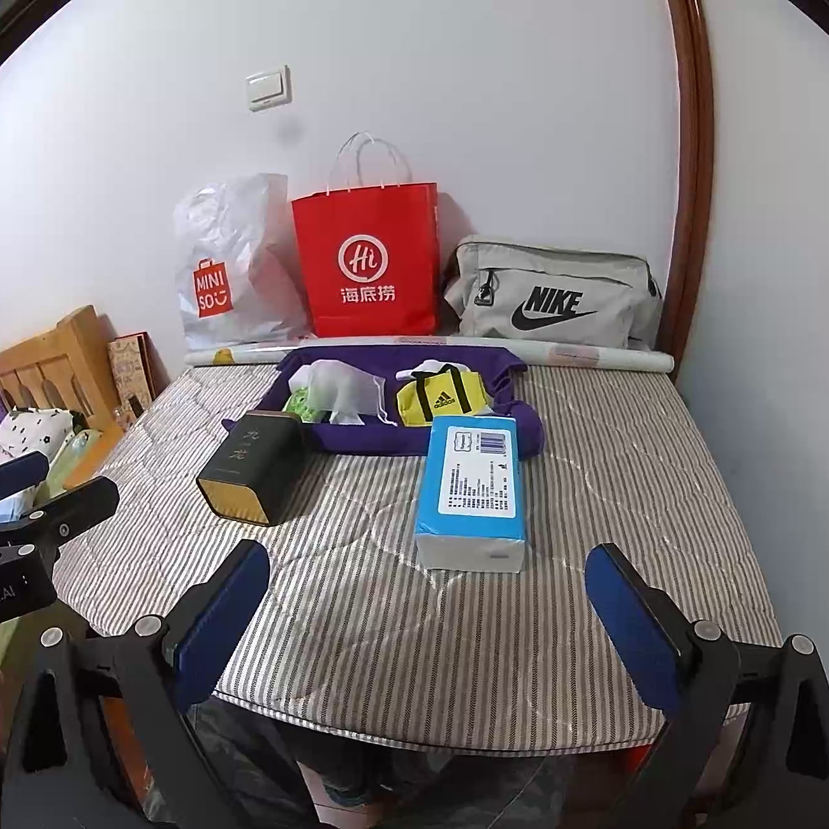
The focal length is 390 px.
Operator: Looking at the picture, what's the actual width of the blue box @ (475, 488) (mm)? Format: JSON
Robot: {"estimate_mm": 90}
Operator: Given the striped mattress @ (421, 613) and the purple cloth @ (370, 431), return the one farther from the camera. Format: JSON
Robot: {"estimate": "purple cloth"}
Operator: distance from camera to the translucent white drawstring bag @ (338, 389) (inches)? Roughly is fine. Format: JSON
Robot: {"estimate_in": 20}
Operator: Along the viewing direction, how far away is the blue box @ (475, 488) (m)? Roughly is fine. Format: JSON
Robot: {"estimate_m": 0.34}
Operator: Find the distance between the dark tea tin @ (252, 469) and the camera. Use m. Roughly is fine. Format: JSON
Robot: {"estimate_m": 0.36}
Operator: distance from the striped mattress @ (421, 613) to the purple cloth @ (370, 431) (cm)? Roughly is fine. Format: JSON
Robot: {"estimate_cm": 21}
